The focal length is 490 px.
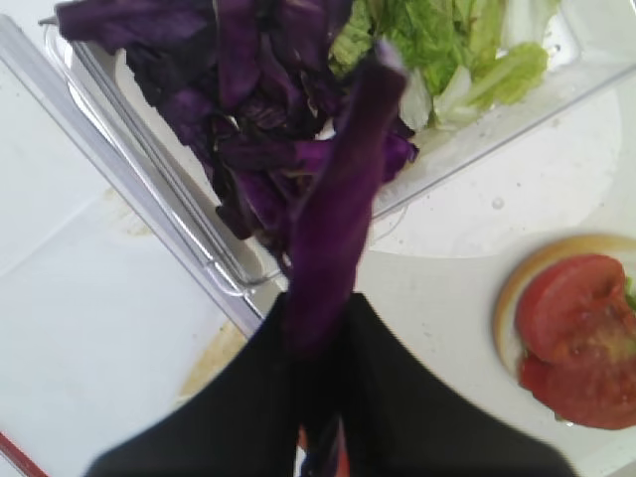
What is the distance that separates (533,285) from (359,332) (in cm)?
16.7

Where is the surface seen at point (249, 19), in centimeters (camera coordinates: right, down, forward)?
(-2.8, -7.9, 19.7)

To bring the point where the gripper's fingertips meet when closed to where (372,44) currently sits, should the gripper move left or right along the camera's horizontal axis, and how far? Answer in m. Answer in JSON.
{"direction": "right", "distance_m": 0.022}

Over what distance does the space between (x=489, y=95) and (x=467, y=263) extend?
3.42 inches

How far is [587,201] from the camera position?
242 millimetres

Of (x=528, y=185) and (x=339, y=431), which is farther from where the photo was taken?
(x=528, y=185)

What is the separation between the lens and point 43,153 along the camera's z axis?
247mm

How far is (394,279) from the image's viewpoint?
0.256 metres

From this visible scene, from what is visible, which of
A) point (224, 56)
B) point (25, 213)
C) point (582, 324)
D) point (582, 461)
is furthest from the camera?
point (582, 461)

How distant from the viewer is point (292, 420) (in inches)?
3.46

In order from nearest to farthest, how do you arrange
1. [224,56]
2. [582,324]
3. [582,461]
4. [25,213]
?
1. [224,56]
2. [582,324]
3. [25,213]
4. [582,461]

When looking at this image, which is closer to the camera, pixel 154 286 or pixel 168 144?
pixel 168 144

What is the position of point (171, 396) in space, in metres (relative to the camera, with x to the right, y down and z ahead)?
(-0.084, 0.102, 0.278)

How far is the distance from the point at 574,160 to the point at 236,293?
17.4cm

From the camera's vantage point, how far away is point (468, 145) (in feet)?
0.775

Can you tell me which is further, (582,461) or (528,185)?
(582,461)

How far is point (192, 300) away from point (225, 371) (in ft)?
0.623

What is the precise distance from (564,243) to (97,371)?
257 mm

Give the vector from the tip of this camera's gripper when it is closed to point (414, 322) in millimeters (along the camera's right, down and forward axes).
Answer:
(50, 29, 141)

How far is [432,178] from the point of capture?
0.795ft

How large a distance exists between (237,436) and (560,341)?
21.2 cm

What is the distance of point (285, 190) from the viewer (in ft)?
0.732

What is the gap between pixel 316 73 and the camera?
21.3cm

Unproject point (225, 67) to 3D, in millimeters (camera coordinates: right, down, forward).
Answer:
(-39, -62, 203)

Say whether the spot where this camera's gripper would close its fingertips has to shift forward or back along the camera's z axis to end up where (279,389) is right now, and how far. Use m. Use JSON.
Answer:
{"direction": "back", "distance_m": 0.046}

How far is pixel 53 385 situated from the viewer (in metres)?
0.279

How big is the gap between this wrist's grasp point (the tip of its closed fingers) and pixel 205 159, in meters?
0.118
